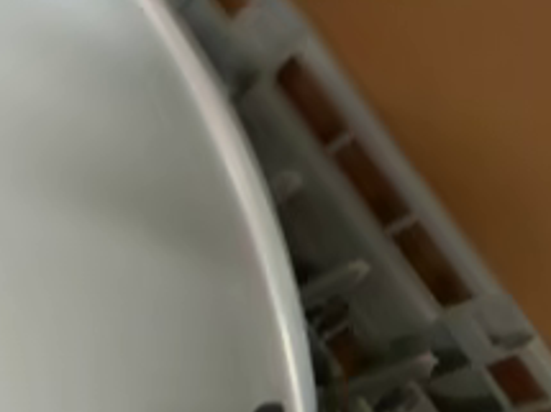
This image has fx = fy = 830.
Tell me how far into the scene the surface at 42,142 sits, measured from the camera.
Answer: 12.0 cm
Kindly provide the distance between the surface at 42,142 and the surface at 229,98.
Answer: 34.8 cm
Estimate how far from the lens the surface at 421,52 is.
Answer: 45.1 cm
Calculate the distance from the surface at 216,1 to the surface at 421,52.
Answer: 11.6 cm
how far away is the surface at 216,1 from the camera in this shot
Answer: 44.9 cm
